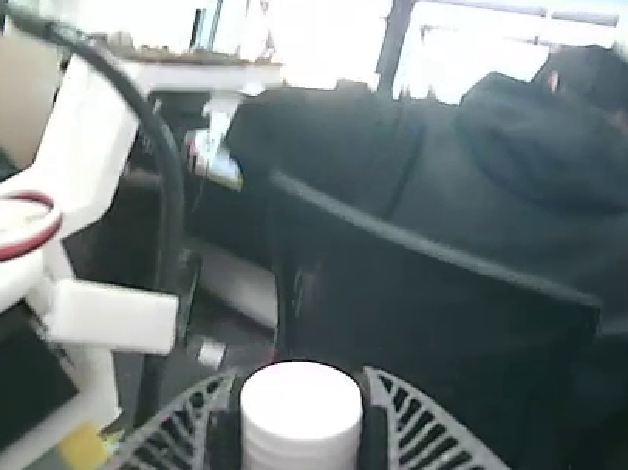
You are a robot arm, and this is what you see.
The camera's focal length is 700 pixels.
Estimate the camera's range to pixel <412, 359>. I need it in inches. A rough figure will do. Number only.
31

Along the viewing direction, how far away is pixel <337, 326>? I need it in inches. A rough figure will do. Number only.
33

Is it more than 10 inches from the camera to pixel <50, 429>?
no

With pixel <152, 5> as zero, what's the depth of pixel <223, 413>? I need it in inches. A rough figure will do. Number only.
-119

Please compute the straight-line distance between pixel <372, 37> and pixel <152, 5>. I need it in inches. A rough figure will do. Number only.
39

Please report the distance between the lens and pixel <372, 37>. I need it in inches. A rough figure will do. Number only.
114

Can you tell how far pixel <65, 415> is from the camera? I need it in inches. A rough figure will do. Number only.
6

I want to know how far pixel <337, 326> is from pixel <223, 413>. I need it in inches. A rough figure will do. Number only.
29

